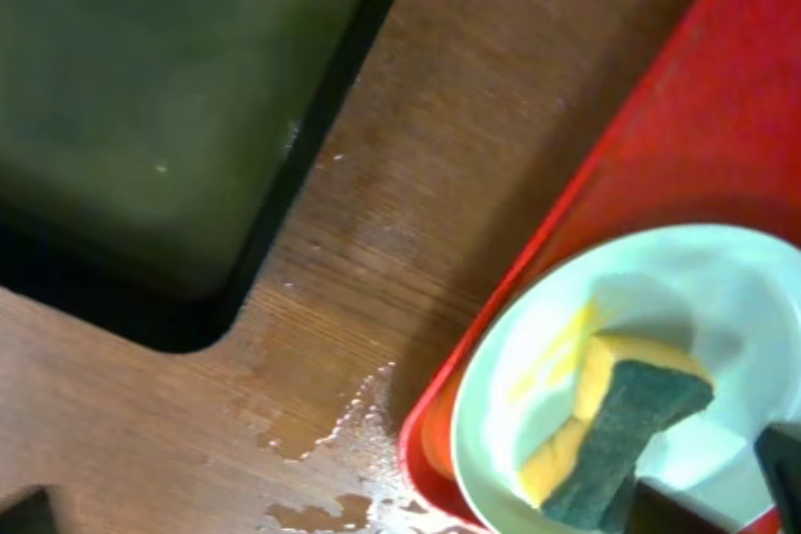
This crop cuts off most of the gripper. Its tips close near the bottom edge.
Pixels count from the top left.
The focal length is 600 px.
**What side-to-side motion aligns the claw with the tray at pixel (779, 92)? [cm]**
The left/right displacement of the tray at pixel (779, 92) relative to the tool tip is 18 centimetres to the right.

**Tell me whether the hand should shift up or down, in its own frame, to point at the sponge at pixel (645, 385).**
In the gripper's own frame, pointing straight at the sponge at pixel (645, 385) requires the gripper to move down.

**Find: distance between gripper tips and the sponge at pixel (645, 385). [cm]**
Distance from the fingertips to the sponge: 21 centimetres.

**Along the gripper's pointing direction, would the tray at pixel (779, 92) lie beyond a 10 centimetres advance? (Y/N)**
Y

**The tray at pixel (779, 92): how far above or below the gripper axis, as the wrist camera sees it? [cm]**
In the gripper frame, the vertical correction needed to align with the tray at pixel (779, 92) is 4 centimetres up.

